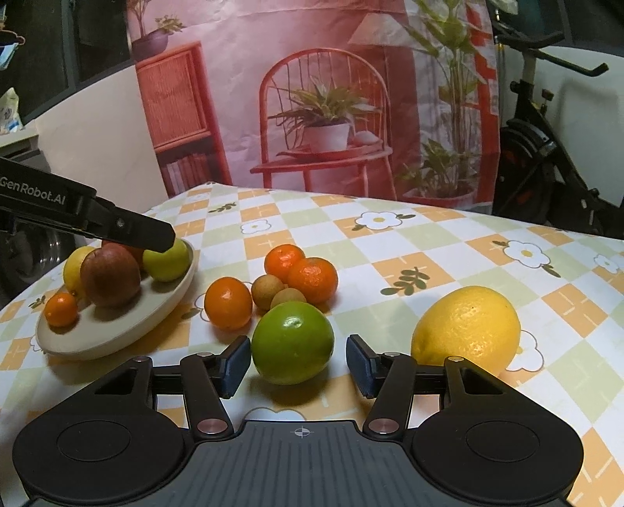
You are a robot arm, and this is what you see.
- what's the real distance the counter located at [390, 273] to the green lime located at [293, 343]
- The distance separating the counter located at [390, 273] and the green lime located at [293, 343] is roughly 147 mm.
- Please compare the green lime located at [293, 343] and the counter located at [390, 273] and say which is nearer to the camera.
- Depth-wise, of the green lime located at [293, 343] and the counter located at [390, 273], the nearer is the green lime.
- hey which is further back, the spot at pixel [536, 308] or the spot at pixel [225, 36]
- Of the spot at pixel [536, 308] and the spot at pixel [225, 36], the one farther from the camera is the spot at pixel [225, 36].
